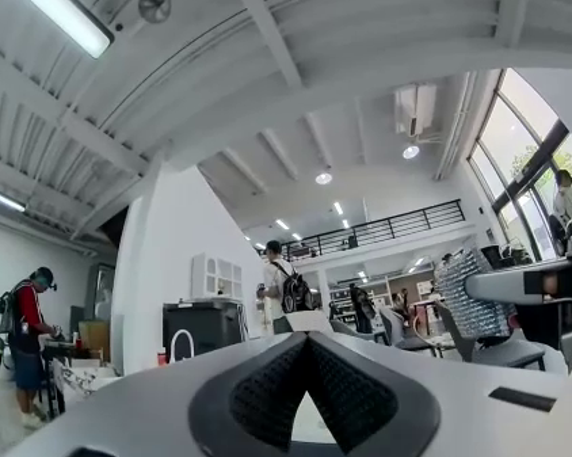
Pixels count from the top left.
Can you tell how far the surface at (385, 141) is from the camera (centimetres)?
572.9 cm.
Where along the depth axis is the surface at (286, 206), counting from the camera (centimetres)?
738.3 cm.
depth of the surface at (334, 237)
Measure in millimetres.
6721 mm.
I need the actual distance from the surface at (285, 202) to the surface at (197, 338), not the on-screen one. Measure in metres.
6.336 m.
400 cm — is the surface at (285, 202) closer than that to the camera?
No.
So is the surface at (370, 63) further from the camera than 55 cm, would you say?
Yes.
